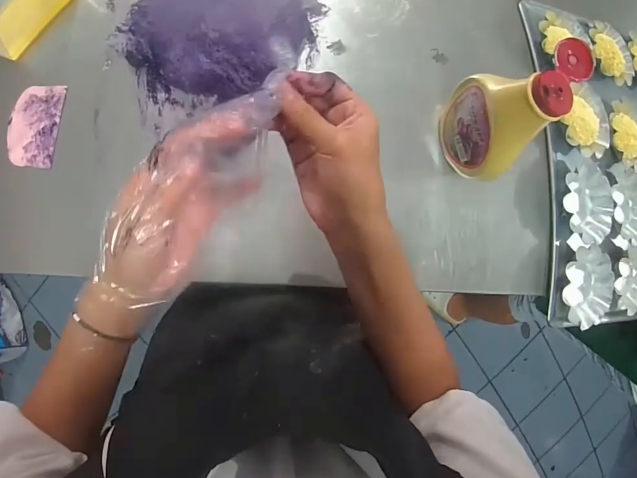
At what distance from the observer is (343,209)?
27.8 cm

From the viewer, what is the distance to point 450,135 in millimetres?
424

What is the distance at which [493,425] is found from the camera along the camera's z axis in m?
0.30

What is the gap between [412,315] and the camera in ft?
1.06

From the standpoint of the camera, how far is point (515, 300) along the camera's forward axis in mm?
1007

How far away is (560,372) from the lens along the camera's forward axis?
149.6 centimetres

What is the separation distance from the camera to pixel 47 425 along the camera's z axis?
258 mm

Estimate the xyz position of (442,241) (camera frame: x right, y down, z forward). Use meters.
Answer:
(0.151, 0.000, 0.469)

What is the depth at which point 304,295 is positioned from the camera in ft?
1.46

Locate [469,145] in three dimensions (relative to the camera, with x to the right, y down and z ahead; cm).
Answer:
(16.0, -9.8, 38.9)

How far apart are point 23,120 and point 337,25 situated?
0.44 metres

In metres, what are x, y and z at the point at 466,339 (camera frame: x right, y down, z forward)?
(0.573, 0.359, 1.412)

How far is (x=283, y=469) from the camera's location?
196 mm
